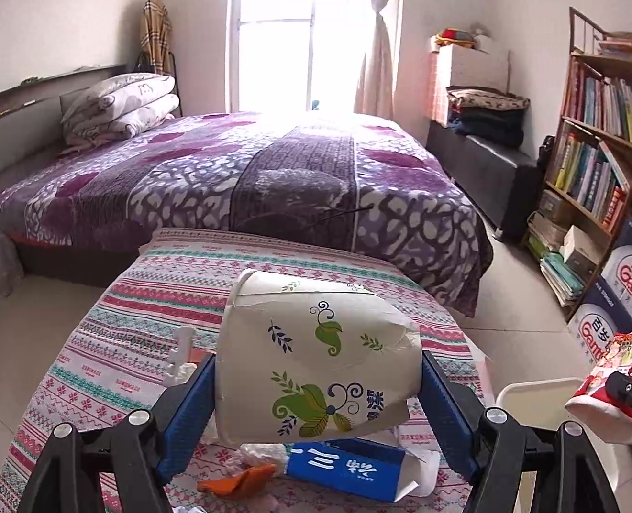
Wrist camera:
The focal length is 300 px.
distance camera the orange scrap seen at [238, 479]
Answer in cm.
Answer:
19.9 cm
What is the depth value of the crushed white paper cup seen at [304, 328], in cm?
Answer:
10.6 cm
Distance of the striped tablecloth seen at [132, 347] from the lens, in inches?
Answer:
13.4 in
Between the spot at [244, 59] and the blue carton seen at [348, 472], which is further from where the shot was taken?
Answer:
the spot at [244, 59]
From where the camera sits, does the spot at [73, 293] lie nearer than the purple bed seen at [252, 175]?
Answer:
no
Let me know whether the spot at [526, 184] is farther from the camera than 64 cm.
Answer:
yes
